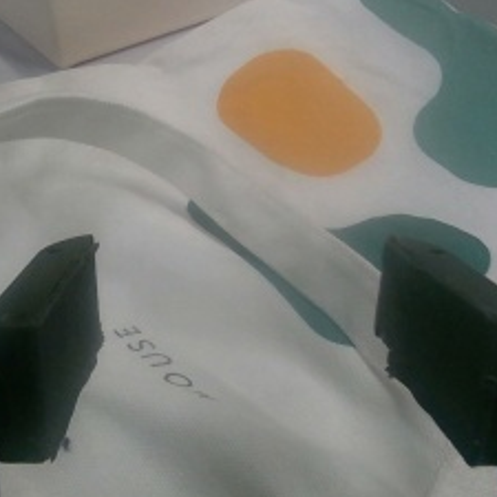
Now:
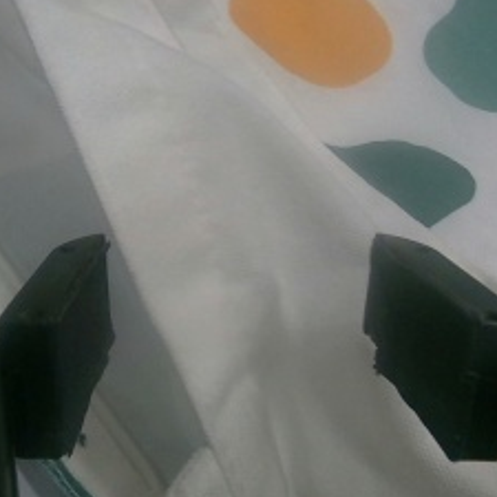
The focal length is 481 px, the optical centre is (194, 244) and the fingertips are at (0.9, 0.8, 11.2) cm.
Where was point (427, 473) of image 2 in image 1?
out of view
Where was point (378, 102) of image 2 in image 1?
[374, 185]
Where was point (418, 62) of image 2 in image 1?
[410, 146]
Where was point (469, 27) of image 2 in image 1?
[457, 108]
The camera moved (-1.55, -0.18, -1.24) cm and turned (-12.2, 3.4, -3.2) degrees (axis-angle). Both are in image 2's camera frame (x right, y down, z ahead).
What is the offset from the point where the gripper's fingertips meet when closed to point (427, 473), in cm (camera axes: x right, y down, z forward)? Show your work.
Same point in image 1: out of view, so can't triangulate
Depth by eye: about 11.7 cm
Right of the camera = (x - centre x) * depth / focal length = (427 - 194) * 11.7 / 481 = 5.7 cm
Down from the camera = (y - centre y) * depth / focal length = (473 - 244) * 11.7 / 481 = 5.6 cm
From the fingertips = (right, down, depth) - fingertips = (5.7, 5.6, 11.7) - (0.9, 0.8, 11.2) = (4.8, 4.8, 0.5) cm
Between the fingers? no
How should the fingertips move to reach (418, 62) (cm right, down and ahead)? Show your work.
Same point in image 1: (410, 146)
Lens distortion: small
With the camera's turn undone = (410, 146) rotated by (12.2, -3.4, 3.2) degrees = (398, 49)
Parallax in x = 398 - 418 = -20 px
Pixels from centre = 398 - 194 = 204 px
Depth = (focal length * move right - pixels from centre * move ahead) / parallax = (481 * (-1.55) - 204 * (-1.24)) / (-20) = (-745.55 - (-252.96)) / (-20) = -492.59 / (-20) = 24.6 cm
Right of the camera: about 11.6 cm
Down from the camera: about -9.4 cm
From the fingertips = (right, down, depth) - fingertips = (11.6, -9.4, 24.6) - (0.9, 0.8, 11.2) = (10.7, -10.2, 13.4) cm
Between the fingers? no
